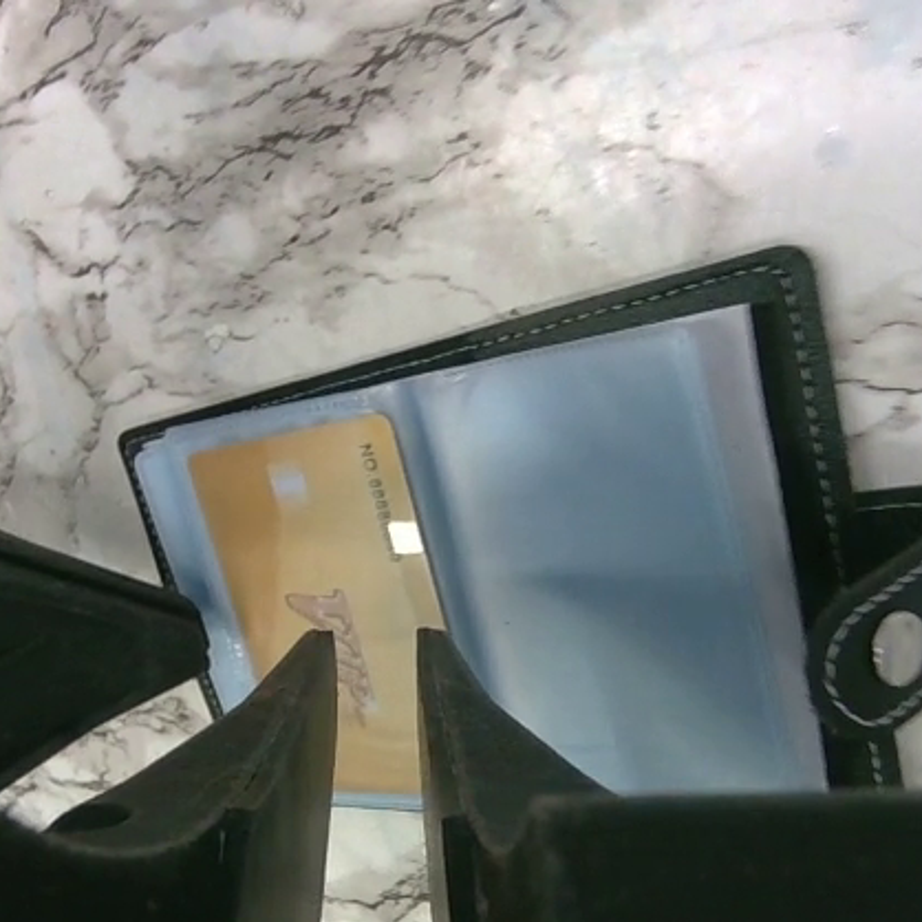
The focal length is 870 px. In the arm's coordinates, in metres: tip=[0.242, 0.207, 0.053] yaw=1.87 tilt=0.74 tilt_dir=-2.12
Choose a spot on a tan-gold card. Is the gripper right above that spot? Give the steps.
Tan-gold card: at (307, 508)
Spot straight below the gripper: (457, 588)
Offset right in the picture ≈ -0.034 m
Offset up in the picture ≈ 0.013 m
Picture right, in the arm's axes = (cos(yaw), sin(yaw)) = (cos(1.87), sin(1.87)) = (-0.295, 0.956)
Picture up, in the arm's axes = (-sin(yaw), cos(yaw)) = (-0.956, -0.295)
Move = offset right · picture right + offset up · picture up = -0.034 · (-0.295, 0.956) + 0.013 · (-0.956, -0.295) = (-0.002, -0.036) m
Target = tip + move = (0.242, 0.207) + (-0.002, -0.036) = (0.240, 0.171) m
Distance to move = √((-0.002)² + (-0.036)²) = 0.036 m
Lined up (within 0.02 m)? 0.036 ≥ 0.02, so no
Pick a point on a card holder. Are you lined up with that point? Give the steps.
Card holder: at (700, 700)
Spot straight below the gripper: (457, 588)
Offset right in the picture ≈ 0.049 m
Offset up in the picture ≈ -0.012 m
Picture right, in the arm's axes = (cos(yaw), sin(yaw)) = (cos(1.87), sin(1.87)) = (-0.295, 0.956)
Picture up, in the arm's axes = (-sin(yaw), cos(yaw)) = (-0.956, -0.295)
Move = offset right · picture right + offset up · picture up = 0.049 · (-0.295, 0.956) + (-0.012) · (-0.956, -0.295) = (-0.003, 0.050) m
Target = tip + move = (0.242, 0.207) + (-0.003, 0.050) = (0.239, 0.257) m
Distance to move = √((-0.003)² + 0.050²) = 0.050 m
Lined up (within 0.02 m)? 0.050 ≥ 0.02, so no
